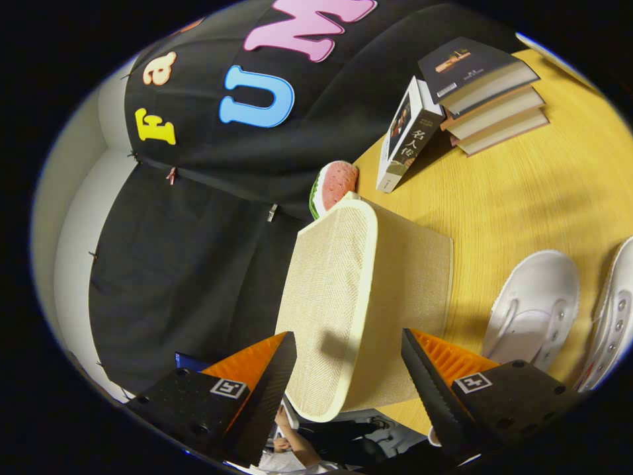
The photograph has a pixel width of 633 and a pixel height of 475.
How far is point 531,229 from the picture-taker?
0.500ft

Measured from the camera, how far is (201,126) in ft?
2.454

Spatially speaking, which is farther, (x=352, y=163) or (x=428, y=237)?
(x=352, y=163)

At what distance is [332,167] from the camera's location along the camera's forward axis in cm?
65.5

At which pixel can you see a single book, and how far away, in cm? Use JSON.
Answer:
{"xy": [407, 137], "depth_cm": 29.1}

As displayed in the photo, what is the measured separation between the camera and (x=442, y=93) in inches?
7.21

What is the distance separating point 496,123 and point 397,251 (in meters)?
0.258

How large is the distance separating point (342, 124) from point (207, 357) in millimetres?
1457

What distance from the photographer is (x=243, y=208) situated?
1.181 m

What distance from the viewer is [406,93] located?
1.062ft

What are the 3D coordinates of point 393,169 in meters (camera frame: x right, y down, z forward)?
(0.145, -0.154, 0.385)

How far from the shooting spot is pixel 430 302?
213 millimetres

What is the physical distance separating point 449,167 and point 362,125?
17.82 inches

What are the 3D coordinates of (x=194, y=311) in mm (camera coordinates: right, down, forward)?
(-696, 447, 999)

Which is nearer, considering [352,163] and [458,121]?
[458,121]

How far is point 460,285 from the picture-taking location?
23.7cm

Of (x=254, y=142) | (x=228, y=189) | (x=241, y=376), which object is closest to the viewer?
(x=241, y=376)

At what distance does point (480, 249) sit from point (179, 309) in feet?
4.324

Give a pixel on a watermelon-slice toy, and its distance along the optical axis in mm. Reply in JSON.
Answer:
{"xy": [334, 186], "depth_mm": 630}

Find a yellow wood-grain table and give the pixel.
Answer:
[549,192]

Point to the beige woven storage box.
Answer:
[344, 298]
